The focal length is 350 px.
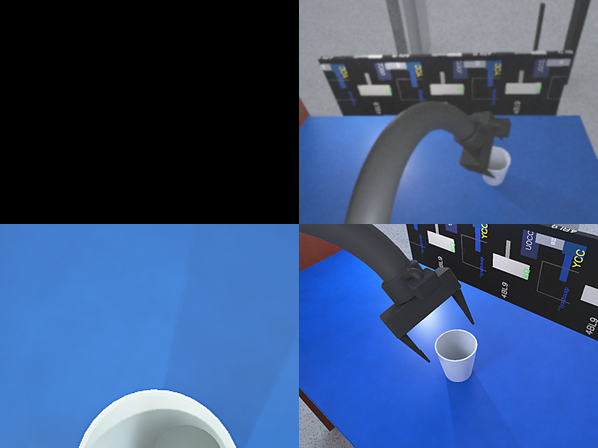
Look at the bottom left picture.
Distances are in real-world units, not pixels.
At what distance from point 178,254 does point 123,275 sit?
52 mm

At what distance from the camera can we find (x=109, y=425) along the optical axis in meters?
0.193

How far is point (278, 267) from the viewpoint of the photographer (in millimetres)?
268

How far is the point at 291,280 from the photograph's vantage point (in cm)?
26.2

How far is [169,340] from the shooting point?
0.915 feet

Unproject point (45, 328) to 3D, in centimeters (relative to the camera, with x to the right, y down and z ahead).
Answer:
(-9.5, -0.7, 31.8)

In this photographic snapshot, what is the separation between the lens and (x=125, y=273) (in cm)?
30.8

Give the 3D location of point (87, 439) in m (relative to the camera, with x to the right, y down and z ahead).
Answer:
(-0.033, 0.055, 0.183)

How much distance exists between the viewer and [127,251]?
0.313 m

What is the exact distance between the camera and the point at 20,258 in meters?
0.349

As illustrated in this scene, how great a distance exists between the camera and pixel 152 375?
0.904ft

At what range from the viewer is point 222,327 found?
0.881ft

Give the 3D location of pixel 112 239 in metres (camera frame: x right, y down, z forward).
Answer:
(-0.035, -0.090, 0.322)
